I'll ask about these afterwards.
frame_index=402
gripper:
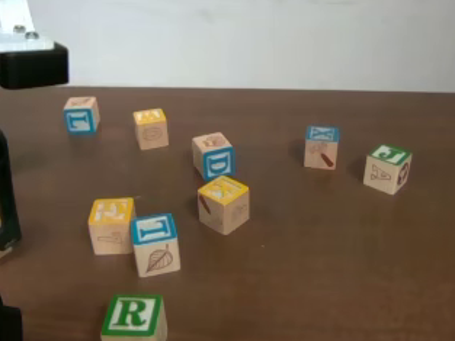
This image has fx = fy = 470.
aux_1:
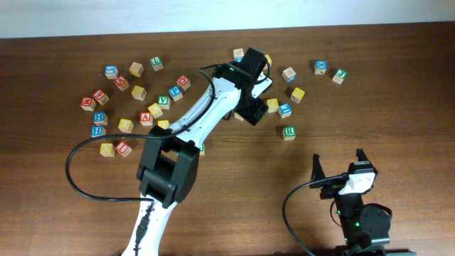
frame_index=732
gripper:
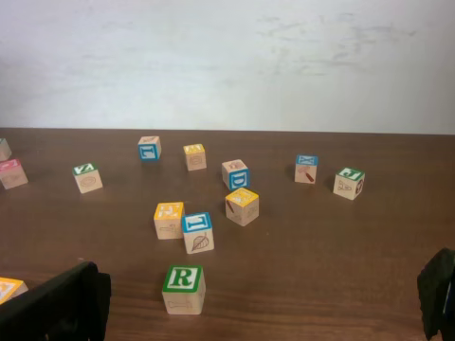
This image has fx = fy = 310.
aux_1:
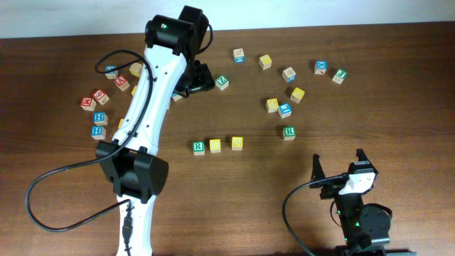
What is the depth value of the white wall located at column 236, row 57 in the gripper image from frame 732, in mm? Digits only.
556
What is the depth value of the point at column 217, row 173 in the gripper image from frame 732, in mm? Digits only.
485
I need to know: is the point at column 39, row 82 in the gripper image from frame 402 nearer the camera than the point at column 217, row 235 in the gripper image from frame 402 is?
Yes
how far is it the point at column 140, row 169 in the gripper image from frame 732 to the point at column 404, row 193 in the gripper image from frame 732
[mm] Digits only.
398
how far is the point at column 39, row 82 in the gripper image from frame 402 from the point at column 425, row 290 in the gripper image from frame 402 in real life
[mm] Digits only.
288
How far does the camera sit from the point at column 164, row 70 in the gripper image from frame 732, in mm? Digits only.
588
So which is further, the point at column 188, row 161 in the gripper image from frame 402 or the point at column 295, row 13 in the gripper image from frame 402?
point at column 295, row 13 in the gripper image from frame 402
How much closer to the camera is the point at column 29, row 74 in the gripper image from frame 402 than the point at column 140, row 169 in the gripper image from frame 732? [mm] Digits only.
218
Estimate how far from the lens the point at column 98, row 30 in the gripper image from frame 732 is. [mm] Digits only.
568
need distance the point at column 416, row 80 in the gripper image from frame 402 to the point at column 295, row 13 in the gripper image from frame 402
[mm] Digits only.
180
